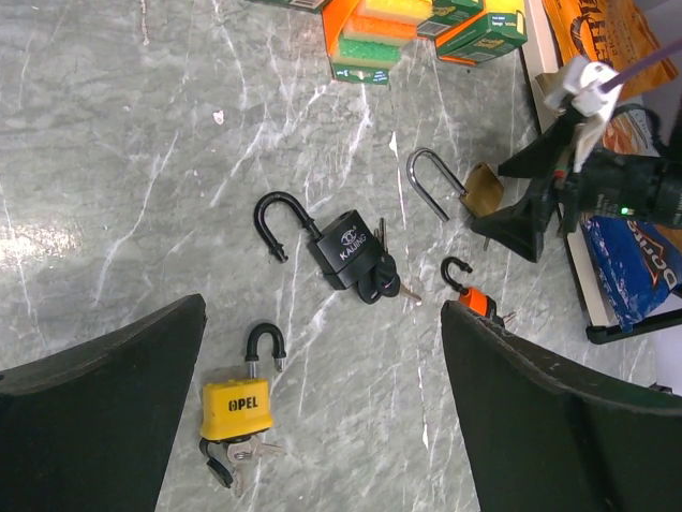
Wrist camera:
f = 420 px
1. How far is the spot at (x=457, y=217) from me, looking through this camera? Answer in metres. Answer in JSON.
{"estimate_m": 0.470}
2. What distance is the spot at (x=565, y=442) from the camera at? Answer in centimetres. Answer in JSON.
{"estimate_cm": 6.7}
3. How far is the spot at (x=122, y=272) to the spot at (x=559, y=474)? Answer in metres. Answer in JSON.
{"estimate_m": 0.278}
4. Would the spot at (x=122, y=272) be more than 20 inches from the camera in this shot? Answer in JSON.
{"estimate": false}
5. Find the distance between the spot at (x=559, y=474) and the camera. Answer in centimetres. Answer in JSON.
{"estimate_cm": 7.0}
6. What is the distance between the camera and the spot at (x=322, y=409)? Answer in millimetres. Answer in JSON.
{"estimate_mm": 362}
